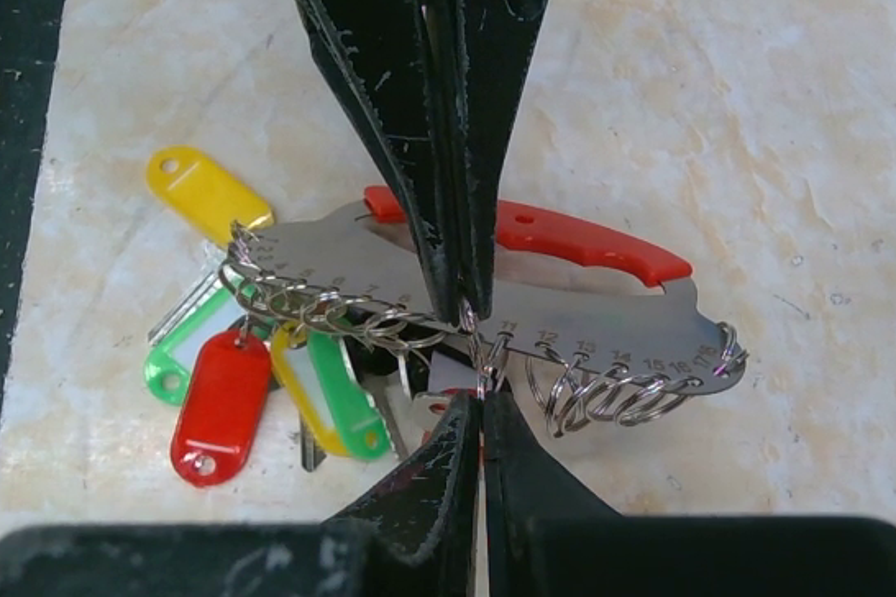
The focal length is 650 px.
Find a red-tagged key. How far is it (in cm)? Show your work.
Location: (225, 401)
Endpoints: (198, 486), (245, 334)
Apparent size = √((245 − 198)² + (486 − 334)²) = 159 px
Actual size ≈ 4.8 cm
Distance from the camera = focal length × actual size / apparent size = 650 × 4.8 / 159 = 19.6 cm
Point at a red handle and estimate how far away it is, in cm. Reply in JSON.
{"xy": [527, 228], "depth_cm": 20.8}
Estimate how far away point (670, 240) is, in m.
0.264
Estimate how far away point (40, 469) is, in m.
0.189
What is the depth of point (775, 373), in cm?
26.0
